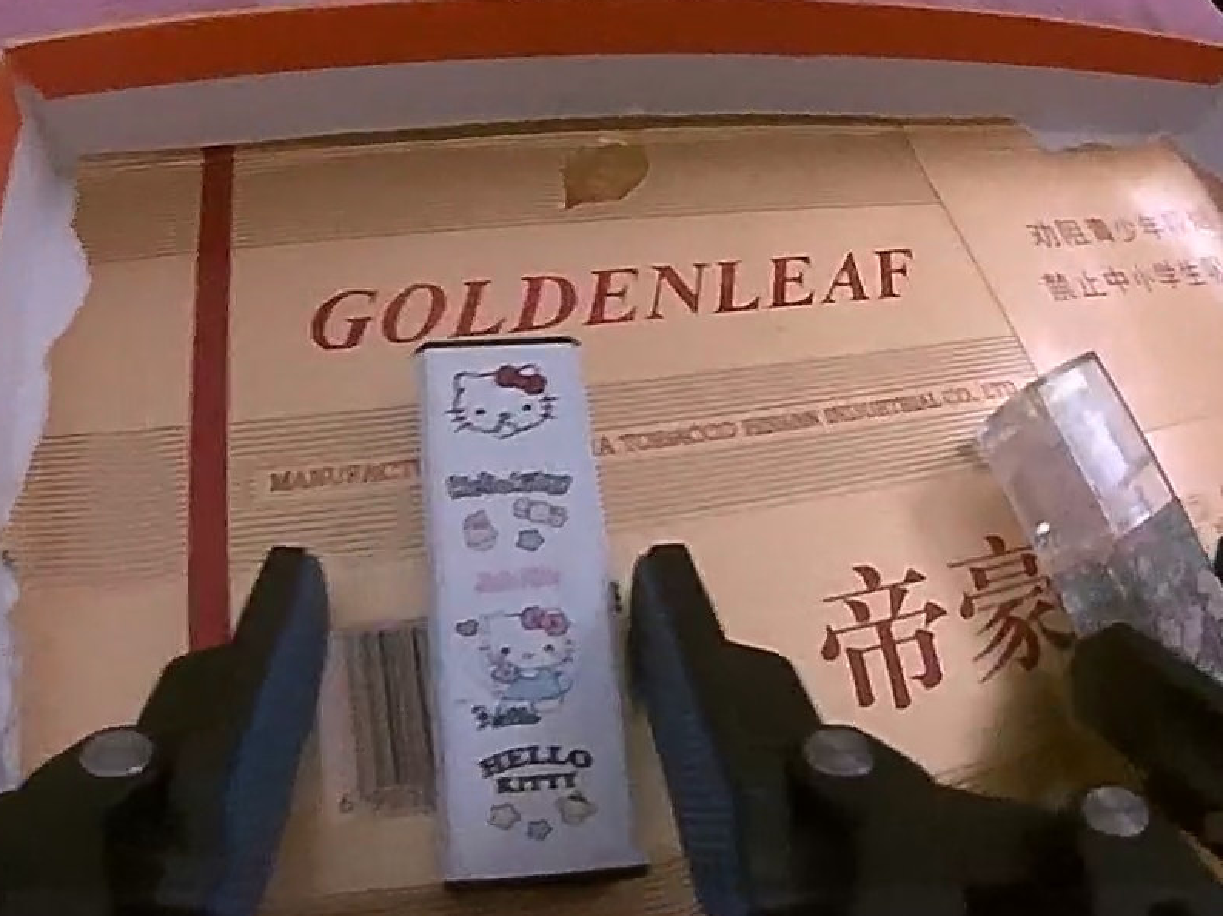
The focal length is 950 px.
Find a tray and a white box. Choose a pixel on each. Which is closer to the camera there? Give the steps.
Tray: pixel (621, 19), depth: about 16.7 cm
White box: pixel (532, 624), depth: about 11.4 cm
Compare the depths: 11.4 < 16.7
Closer to the camera: white box
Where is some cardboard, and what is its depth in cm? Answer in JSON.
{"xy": [806, 208], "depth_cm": 17.7}
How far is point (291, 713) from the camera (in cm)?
10.1
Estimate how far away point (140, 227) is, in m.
0.17
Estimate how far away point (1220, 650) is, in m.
0.11
